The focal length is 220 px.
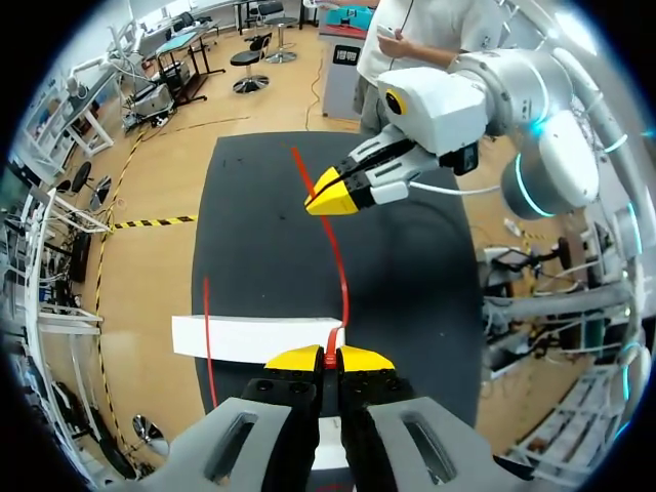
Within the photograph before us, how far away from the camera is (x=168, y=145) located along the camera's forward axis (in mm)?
1274

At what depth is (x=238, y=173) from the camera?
45.9 centimetres

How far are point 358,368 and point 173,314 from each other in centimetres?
139.2

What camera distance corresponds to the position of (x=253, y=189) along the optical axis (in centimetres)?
45.4

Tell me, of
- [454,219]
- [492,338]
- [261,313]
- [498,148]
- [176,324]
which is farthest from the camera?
[498,148]

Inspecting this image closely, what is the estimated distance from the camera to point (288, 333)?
29.2cm

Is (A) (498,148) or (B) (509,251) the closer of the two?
(B) (509,251)

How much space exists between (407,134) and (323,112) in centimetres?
164.9

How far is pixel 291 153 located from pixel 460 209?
0.475m

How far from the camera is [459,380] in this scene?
0.408 m

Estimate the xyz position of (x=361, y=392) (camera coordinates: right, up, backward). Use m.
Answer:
(0.009, -0.046, -0.061)

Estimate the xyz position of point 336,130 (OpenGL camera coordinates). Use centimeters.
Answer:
(2.7, 93.1, -146.3)

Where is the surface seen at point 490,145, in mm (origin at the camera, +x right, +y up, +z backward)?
(1863, 1284, -1831)

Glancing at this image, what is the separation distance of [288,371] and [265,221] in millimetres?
402

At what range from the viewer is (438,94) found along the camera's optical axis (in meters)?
0.113

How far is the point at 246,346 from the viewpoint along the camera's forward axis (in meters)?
0.278

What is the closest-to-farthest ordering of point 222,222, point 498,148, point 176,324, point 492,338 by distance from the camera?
point 176,324 → point 222,222 → point 492,338 → point 498,148

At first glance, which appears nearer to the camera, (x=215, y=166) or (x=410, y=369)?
(x=410, y=369)

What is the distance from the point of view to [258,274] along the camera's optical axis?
1.352 ft

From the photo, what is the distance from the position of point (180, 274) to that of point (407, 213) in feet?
4.163

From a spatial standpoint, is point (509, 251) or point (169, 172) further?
point (169, 172)

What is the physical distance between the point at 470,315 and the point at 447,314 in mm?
81

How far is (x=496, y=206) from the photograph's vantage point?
157.1 centimetres
